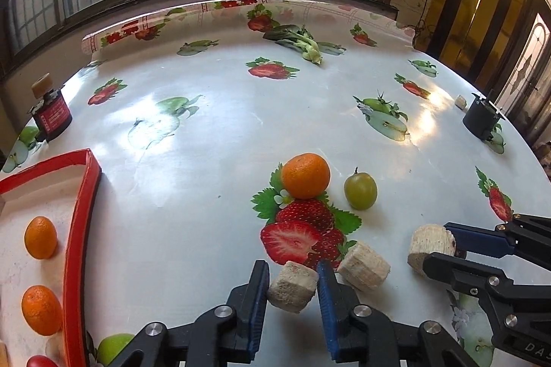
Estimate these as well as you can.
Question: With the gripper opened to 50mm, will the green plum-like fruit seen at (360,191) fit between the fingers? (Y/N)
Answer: Y

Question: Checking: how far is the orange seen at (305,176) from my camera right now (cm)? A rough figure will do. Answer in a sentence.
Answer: The distance between the lens and the orange seen at (305,176) is 16cm.

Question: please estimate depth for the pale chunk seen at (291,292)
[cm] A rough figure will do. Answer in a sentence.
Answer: The pale chunk seen at (291,292) lies at roughly 10cm from the camera.

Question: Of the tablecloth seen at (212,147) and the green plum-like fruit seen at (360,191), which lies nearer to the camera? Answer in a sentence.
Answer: Of the tablecloth seen at (212,147) and the green plum-like fruit seen at (360,191), the shallower in depth is the green plum-like fruit.

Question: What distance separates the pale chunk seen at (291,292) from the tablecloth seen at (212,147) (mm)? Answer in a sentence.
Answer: The distance separating the pale chunk seen at (291,292) and the tablecloth seen at (212,147) is roughly 147mm.

